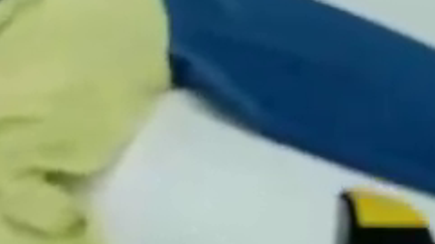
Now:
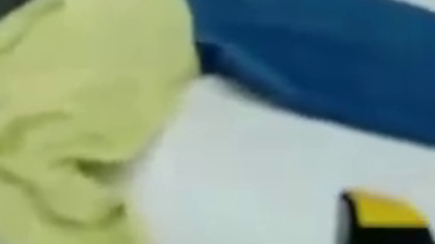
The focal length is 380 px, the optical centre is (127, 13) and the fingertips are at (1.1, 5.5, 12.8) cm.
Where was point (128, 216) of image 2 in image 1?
[90, 228]
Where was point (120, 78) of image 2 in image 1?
[92, 84]
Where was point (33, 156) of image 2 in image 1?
[3, 160]
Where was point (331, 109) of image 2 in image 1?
[300, 136]
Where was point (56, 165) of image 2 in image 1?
[25, 172]
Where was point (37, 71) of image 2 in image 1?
[12, 70]
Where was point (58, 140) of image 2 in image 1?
[29, 145]
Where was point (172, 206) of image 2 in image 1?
[136, 219]
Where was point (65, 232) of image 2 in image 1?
[30, 240]
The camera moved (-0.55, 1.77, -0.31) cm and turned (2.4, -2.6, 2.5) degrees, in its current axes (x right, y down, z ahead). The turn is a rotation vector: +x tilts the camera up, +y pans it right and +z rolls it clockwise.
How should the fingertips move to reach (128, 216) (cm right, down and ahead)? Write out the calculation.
In image 1: (90, 228)
Lens distortion: too large to triangulate
Depth by eye ≈ 18.6 cm
Right of the camera ≈ 0.0 cm
Down from the camera ≈ 11.1 cm
Offset = (right, down, depth) - fingertips = (0.0, 11.1, 18.6) - (1.1, 5.5, 12.8) = (-1.1, 5.6, 5.8) cm
If I closed now, would that point be between the fingertips? no
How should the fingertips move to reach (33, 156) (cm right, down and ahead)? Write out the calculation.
In image 1: (3, 160)
Lens distortion: too large to triangulate
Depth by eye ≈ 23.0 cm
Right of the camera ≈ -6.2 cm
Down from the camera ≈ 9.3 cm
Offset = (right, down, depth) - fingertips = (-6.2, 9.3, 23.0) - (1.1, 5.5, 12.8) = (-7.3, 3.8, 10.2) cm
If I closed now, would that point be between the fingertips? no
